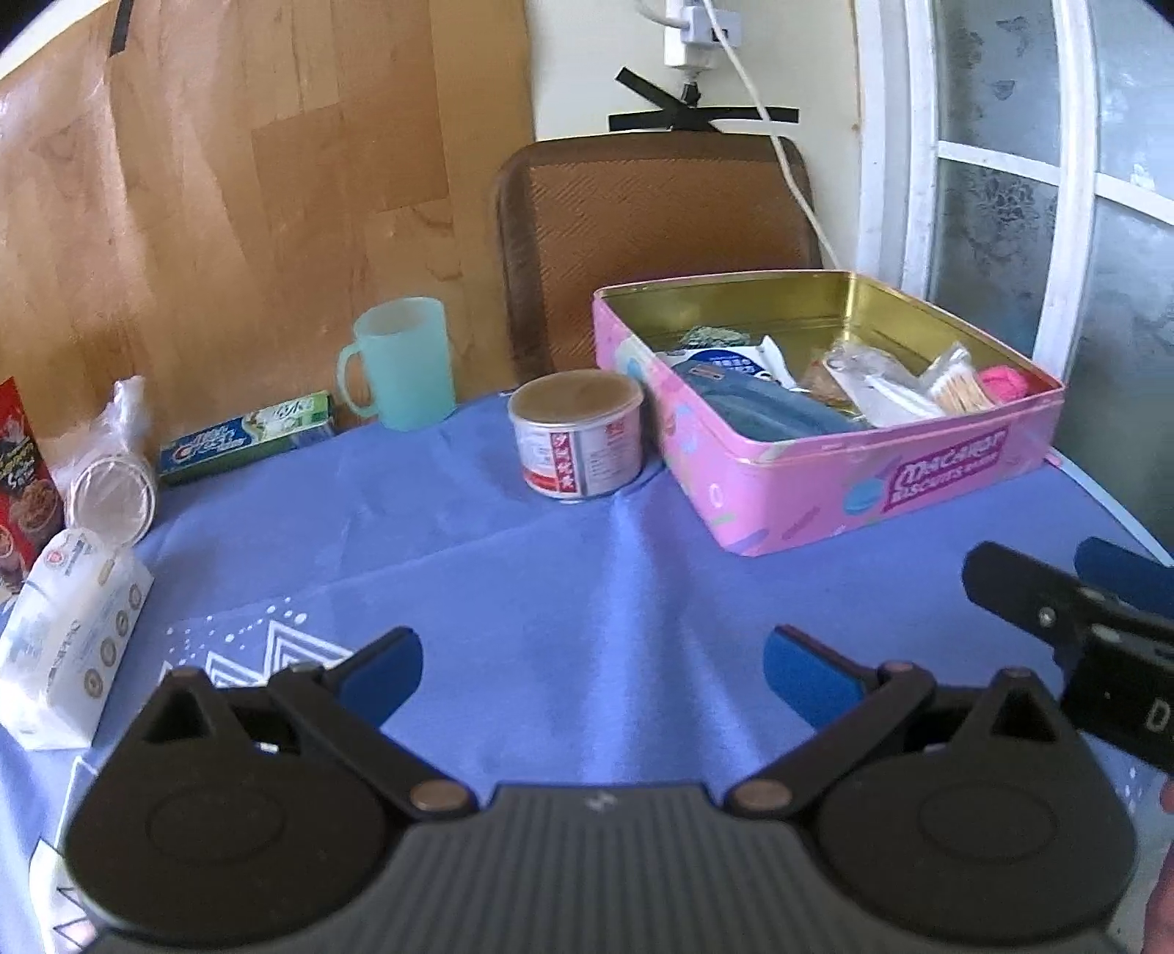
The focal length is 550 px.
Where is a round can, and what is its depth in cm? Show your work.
Location: (577, 439)
Endpoints: (516, 443), (646, 426)
Size in the image = sqrt((646 - 516)^2 + (443 - 426)^2) = 131 px
Actual size ≈ 8.3 cm
Depth = focal length * actual size / size in the image = 550 * 8.3 / 131 = 34.8 cm
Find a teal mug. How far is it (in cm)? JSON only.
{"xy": [400, 362], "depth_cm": 42.1}
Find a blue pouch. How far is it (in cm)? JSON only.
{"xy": [756, 408], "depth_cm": 33.6}
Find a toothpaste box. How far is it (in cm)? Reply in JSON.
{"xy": [245, 436], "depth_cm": 43.6}
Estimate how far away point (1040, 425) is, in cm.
29.6
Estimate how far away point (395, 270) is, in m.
0.470
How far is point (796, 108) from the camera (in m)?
0.484
